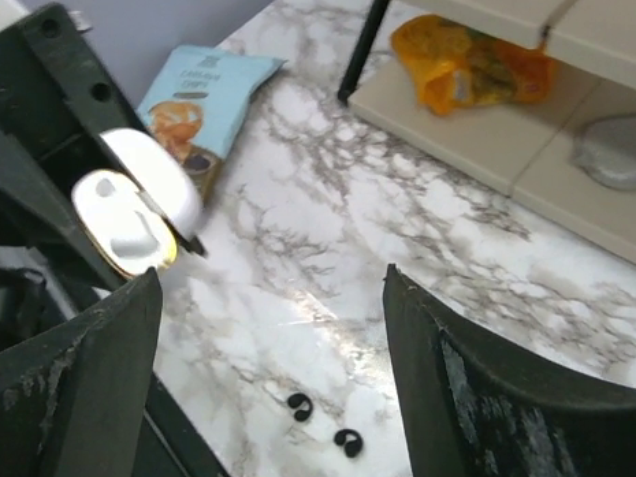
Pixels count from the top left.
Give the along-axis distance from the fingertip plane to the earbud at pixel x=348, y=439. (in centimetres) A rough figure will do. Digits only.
8
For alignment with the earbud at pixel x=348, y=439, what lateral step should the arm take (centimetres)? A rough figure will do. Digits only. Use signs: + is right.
+6
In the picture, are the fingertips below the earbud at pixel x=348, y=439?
no
